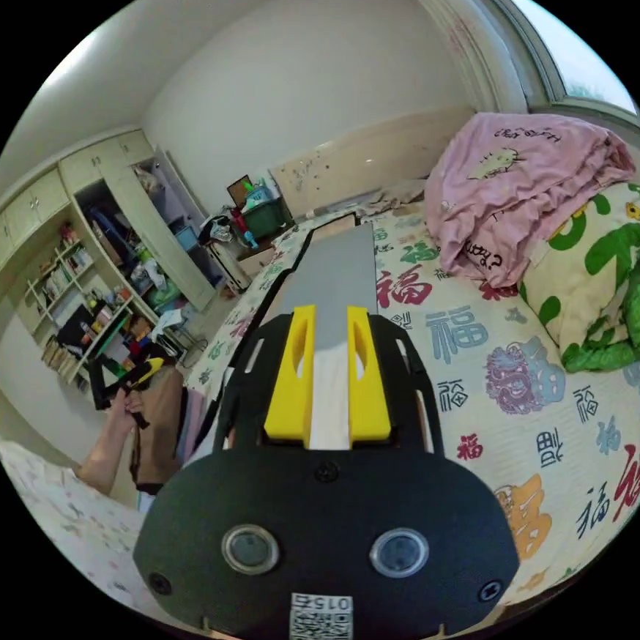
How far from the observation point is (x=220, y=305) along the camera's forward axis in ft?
8.857

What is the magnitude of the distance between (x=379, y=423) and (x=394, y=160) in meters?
2.131

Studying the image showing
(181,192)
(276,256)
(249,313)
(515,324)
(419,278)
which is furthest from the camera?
(181,192)

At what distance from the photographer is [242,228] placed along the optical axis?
197.4 cm

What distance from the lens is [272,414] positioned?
66mm

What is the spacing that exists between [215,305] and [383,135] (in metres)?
2.859

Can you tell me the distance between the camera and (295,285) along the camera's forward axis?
1.014 m

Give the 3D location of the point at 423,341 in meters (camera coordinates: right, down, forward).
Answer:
(0.258, 0.055, 0.475)

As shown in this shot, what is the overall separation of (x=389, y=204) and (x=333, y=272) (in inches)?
29.56

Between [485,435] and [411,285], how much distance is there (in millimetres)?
493

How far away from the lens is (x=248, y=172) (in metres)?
1.951

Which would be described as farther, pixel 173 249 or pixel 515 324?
pixel 173 249

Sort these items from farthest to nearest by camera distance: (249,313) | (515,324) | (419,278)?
1. (249,313)
2. (419,278)
3. (515,324)

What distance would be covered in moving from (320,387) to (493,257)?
595mm

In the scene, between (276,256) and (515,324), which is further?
(276,256)

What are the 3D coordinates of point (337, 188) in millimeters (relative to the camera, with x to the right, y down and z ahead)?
(156, -1286, 1782)

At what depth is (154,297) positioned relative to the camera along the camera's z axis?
2070mm

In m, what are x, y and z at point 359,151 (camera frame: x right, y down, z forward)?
(0.347, -1.534, 1.495)

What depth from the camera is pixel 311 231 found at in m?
1.625

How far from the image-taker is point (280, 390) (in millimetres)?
74

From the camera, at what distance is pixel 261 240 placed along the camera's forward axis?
81.19 inches

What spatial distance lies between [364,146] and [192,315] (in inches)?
110.88

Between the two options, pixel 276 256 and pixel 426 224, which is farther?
pixel 276 256
